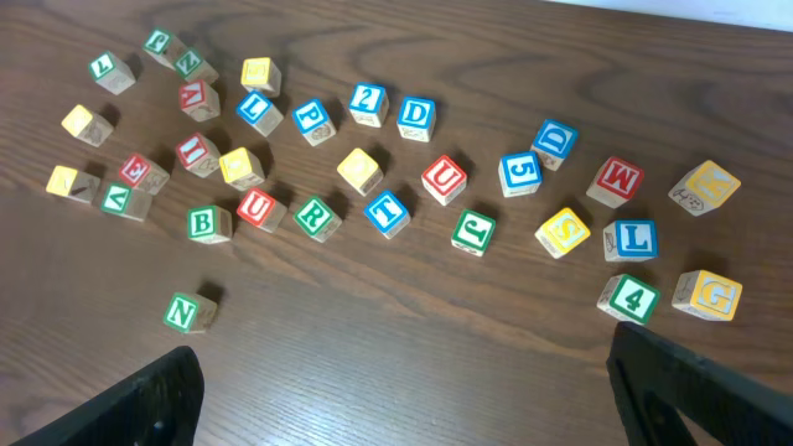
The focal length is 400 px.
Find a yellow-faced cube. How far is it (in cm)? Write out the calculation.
Position in the image: (563, 233)
Opposite edges: (545, 248), (579, 219)
Apparent span = sqrt((579 - 545)^2 + (248 - 219)^2) = 45 px
Physical span ≈ 3.6 cm
Depth = focal length * physical span / apparent span = 400 * 3.6 / 45 = 32.0 cm
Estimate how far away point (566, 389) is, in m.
0.33
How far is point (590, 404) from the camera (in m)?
0.33
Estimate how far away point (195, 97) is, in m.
0.43
